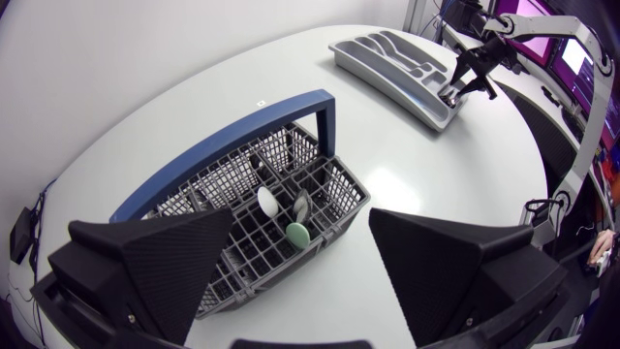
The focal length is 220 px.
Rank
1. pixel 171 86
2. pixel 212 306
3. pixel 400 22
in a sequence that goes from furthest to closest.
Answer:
pixel 400 22 > pixel 171 86 > pixel 212 306

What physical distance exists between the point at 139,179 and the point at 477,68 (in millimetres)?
785

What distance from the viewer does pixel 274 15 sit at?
0.62 m

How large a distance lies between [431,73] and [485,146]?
0.25m

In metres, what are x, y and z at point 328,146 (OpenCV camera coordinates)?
(0.029, -0.012, 0.228)

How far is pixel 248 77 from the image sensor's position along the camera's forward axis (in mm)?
542

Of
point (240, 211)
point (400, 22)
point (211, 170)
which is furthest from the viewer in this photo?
point (400, 22)

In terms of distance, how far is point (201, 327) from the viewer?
0.23 m

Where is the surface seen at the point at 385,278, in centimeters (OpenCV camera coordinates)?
(12.2, 17.5, 26.8)

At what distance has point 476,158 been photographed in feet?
1.26

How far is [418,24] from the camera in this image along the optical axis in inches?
28.70

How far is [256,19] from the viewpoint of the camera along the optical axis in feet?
1.93

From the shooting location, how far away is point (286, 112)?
0.508ft

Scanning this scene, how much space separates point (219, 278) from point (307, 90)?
43.5 centimetres

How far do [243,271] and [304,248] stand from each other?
0.208 feet

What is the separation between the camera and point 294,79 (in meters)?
0.53

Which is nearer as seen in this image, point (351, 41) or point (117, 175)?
point (117, 175)

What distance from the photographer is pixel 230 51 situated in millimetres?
616

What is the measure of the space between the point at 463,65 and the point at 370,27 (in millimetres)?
497

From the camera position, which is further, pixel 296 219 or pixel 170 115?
pixel 170 115

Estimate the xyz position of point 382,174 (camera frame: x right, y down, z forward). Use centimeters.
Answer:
(14.4, 3.0, 36.9)

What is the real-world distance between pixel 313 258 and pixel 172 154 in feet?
1.12

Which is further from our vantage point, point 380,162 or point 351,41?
point 351,41
